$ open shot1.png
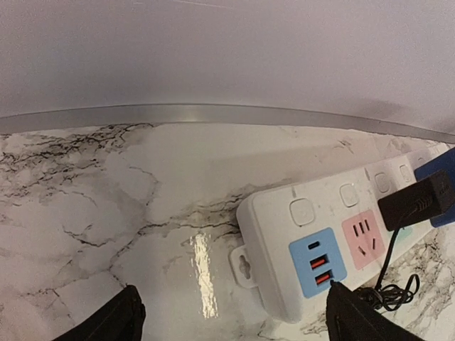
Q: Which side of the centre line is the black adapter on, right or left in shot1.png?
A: right
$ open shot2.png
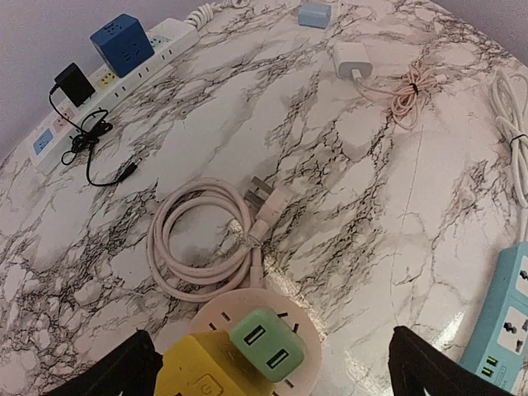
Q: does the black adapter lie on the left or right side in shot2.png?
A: left
